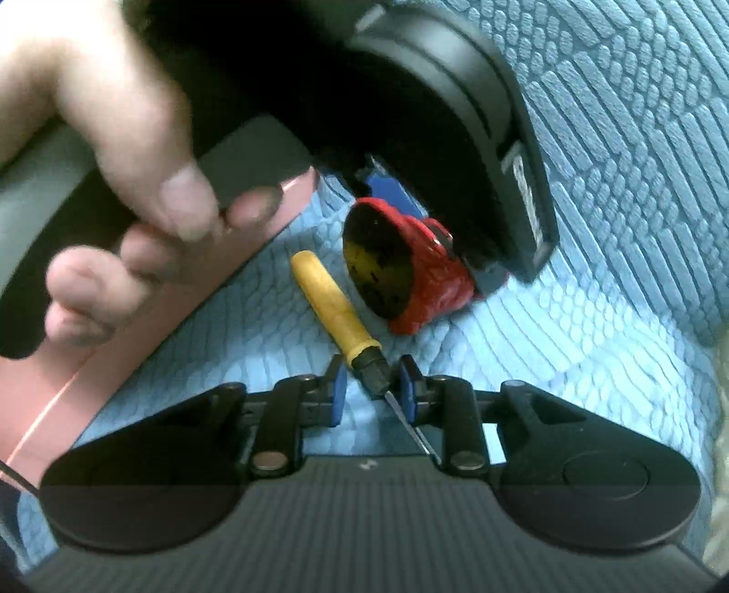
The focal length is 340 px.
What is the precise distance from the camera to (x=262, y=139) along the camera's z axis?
0.080 metres

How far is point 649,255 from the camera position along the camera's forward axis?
162 mm

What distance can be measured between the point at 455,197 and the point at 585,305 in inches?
6.61

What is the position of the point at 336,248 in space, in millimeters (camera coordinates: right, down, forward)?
(-23, -23, 236)

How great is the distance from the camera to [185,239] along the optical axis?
66 mm

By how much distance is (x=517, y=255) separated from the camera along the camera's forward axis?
89 millimetres

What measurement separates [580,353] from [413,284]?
11.1cm

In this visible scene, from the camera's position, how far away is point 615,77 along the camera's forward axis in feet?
0.403

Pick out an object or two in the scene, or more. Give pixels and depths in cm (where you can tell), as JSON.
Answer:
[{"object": "toy", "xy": [405, 273], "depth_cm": 16.1}, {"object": "pink box", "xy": [68, 378]}, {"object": "yellow-handled screwdriver", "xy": [332, 310], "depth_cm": 17.9}]

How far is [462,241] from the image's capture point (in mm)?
106

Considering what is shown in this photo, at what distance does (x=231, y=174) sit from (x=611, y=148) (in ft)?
0.643

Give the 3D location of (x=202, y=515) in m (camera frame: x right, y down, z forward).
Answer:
(-0.026, 0.037, 0.039)

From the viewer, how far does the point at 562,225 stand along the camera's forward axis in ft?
0.625

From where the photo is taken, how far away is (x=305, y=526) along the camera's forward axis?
1.60 inches

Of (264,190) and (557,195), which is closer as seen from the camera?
(264,190)

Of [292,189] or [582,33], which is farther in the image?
[292,189]

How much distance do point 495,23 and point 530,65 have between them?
3.3 centimetres

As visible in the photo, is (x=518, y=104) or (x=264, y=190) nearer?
(x=518, y=104)
